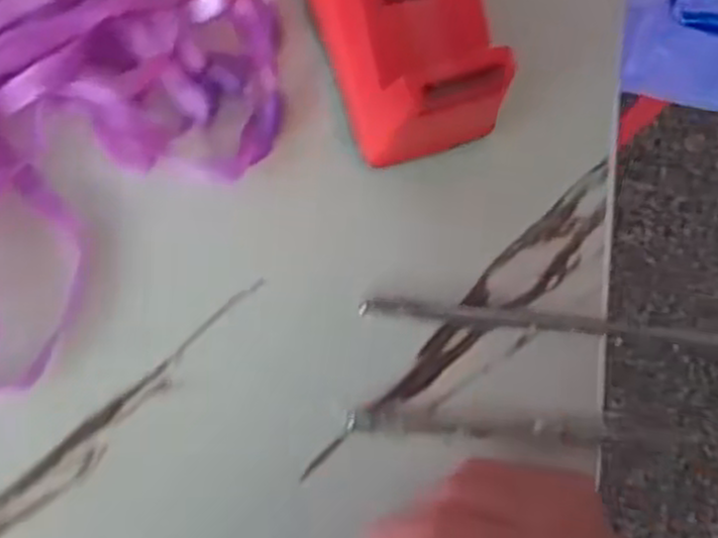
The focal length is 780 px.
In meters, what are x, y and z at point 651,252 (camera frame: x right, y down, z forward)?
(0.431, -0.023, 1.146)

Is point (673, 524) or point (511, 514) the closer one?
point (511, 514)

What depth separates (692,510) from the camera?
43.18 inches

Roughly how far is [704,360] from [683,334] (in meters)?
0.049

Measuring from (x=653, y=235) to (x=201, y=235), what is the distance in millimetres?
948

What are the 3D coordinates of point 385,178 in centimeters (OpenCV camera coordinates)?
(1.2, -3.9, 34.7)

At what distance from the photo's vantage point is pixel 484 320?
1.151 ft

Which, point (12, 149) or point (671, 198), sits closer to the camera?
point (12, 149)

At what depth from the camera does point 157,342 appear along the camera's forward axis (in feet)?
1.097

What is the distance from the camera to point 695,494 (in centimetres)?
110.1

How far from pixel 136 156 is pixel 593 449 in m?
0.235

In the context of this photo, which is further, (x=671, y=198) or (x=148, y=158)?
(x=671, y=198)

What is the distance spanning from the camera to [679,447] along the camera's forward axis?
1.100m

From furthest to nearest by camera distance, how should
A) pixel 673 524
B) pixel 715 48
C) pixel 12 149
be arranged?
pixel 673 524 > pixel 715 48 > pixel 12 149

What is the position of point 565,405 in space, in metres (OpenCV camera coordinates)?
(0.093, 0.062, 0.348)

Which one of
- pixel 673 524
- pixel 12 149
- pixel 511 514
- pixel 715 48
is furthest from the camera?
pixel 673 524

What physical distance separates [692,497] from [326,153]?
0.975 m

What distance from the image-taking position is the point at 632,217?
1.164 metres

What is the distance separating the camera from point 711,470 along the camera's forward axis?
3.643ft

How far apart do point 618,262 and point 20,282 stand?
93.6 centimetres

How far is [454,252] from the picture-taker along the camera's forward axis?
0.352 metres

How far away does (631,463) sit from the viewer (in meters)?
1.101

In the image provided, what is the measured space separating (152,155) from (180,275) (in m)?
0.051
